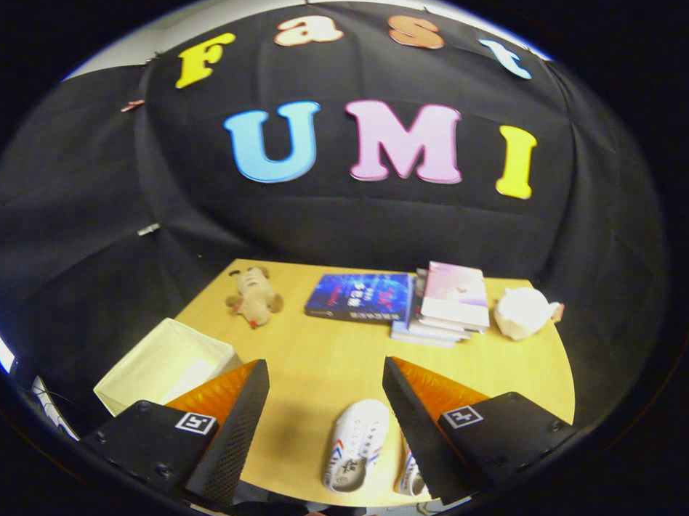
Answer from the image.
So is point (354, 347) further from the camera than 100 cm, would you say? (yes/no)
No

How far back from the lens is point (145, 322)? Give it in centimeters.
Around 75.3 cm

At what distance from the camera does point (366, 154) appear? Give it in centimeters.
Around 68.3 cm

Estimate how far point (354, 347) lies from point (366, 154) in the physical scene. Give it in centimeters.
Around 63.7 cm

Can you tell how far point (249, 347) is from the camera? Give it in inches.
Around 20.6 in

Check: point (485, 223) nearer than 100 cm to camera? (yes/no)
Yes

